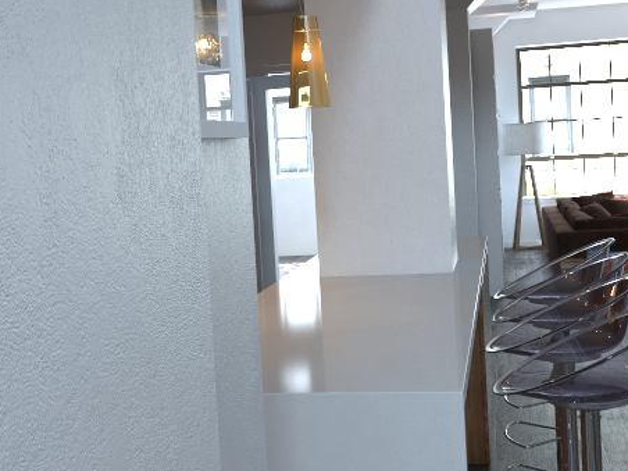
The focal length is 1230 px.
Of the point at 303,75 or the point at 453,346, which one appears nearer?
the point at 453,346

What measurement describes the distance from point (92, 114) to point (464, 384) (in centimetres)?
247

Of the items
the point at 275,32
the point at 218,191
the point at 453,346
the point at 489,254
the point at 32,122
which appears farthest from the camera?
the point at 489,254

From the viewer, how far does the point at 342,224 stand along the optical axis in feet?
18.6

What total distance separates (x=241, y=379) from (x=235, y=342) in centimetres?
6

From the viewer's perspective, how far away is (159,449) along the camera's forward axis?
34.0 inches

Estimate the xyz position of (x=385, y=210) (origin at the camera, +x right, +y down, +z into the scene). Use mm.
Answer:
(318, -113, 5627)

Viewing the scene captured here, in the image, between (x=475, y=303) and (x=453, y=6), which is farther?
(x=453, y=6)

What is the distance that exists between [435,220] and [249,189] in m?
3.94

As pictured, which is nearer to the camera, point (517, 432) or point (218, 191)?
point (218, 191)

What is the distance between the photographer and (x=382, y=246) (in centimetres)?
564

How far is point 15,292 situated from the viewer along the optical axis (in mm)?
618

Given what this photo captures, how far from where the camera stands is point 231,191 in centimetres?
160

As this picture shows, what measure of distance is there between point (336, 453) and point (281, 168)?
29868 millimetres

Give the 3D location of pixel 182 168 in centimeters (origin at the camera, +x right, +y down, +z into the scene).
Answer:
(-10, -5, 96)

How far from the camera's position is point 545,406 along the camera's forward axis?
6.77 m

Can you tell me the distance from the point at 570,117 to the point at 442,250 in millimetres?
11124

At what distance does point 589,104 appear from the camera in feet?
53.2

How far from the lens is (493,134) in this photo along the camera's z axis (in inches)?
445

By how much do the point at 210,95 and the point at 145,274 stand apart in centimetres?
64

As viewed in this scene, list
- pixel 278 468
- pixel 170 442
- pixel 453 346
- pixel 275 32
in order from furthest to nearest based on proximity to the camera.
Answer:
pixel 275 32 → pixel 453 346 → pixel 278 468 → pixel 170 442

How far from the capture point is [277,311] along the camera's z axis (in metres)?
4.57

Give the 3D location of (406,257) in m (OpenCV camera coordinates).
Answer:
(0.41, 0.10, 5.63)
